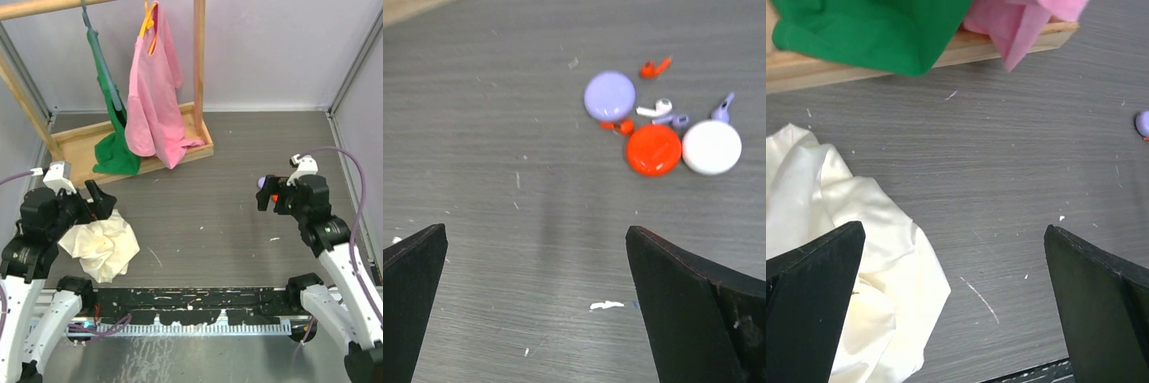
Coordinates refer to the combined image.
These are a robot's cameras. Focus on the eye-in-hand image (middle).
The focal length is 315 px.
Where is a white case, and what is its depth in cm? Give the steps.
Pixel: (712, 146)
Endpoints: (712, 119), (712, 174)
Span in the image = 174 - 119 = 55 px
Physical span: about 5.0 cm
Distance from the camera = focal length * physical span / span in the image = 315 * 5.0 / 55 = 28.6 cm
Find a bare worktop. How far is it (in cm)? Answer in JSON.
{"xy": [448, 183], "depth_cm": 34.3}
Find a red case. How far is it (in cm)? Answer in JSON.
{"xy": [654, 149], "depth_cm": 28.2}
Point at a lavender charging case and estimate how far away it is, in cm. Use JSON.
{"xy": [610, 96], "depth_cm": 29.7}
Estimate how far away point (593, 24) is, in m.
0.330
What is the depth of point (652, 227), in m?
0.294
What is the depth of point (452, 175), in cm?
34.3
